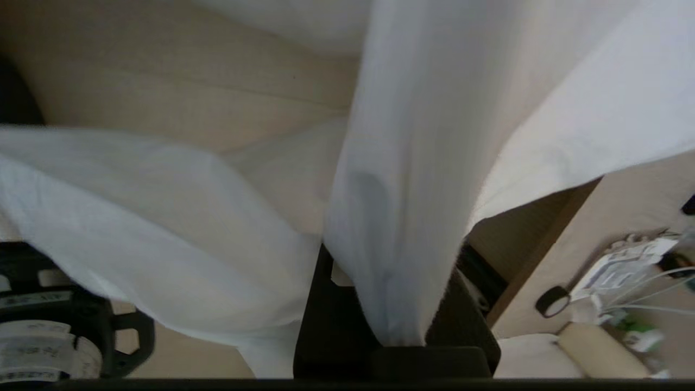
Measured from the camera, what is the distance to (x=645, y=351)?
2.102 feet

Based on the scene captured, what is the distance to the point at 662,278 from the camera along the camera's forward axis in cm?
68.4

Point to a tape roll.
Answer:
(550, 301)

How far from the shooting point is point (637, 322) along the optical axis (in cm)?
72.8

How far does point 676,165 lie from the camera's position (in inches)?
18.97

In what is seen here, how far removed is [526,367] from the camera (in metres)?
0.604
